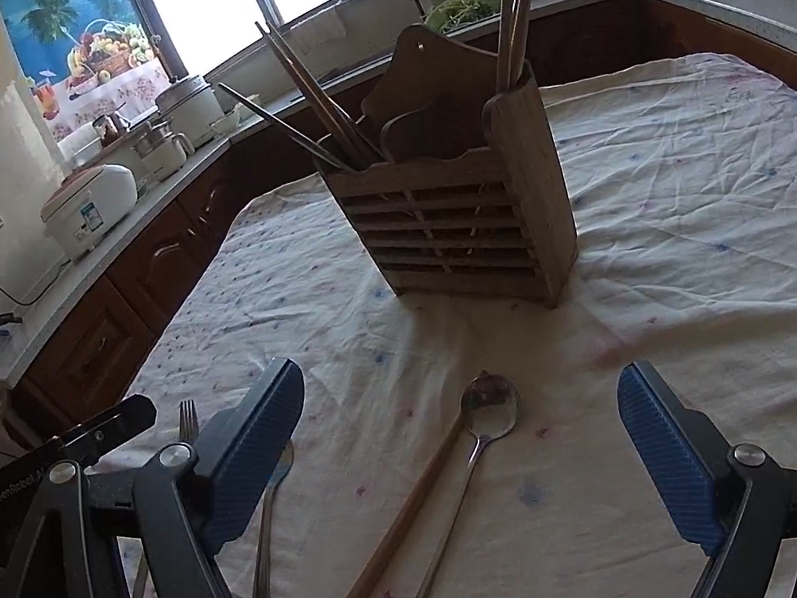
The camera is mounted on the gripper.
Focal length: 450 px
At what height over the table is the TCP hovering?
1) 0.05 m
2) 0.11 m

2

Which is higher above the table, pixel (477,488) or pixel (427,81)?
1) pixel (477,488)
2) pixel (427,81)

2

